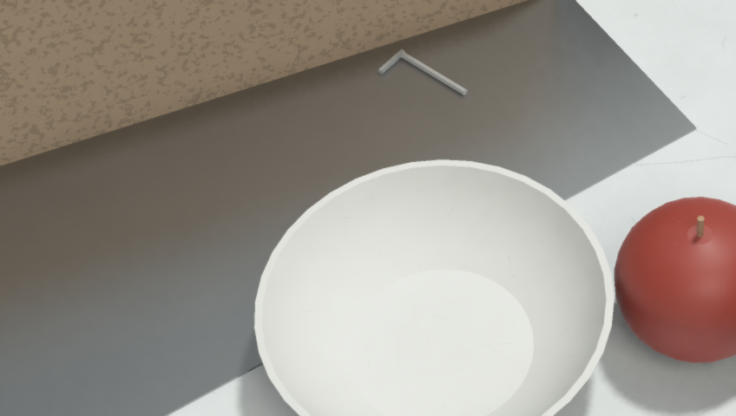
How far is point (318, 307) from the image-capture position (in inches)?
28.24

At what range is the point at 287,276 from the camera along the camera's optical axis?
2.331 feet

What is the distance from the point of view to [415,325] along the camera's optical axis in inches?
28.29

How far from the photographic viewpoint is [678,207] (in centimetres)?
67.5

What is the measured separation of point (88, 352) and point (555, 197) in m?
0.205

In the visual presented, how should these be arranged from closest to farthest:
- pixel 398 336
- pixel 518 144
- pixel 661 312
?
pixel 661 312, pixel 398 336, pixel 518 144

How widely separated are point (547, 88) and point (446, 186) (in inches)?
3.59

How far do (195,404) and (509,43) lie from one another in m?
0.228

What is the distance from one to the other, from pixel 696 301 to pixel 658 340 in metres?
0.025

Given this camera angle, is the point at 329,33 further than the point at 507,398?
Yes

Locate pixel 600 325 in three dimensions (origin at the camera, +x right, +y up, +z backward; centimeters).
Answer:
(8.9, -4.5, -67.2)

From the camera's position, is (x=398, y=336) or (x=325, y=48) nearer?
(x=398, y=336)

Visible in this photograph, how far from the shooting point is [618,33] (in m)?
0.808

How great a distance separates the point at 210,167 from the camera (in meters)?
0.788

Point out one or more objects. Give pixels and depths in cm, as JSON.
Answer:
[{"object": "bowl", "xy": [435, 297], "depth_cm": 72.6}]

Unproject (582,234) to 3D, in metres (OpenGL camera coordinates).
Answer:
(0.085, -0.010, -0.697)

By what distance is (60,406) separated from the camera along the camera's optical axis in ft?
2.365

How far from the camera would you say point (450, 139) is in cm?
78.1
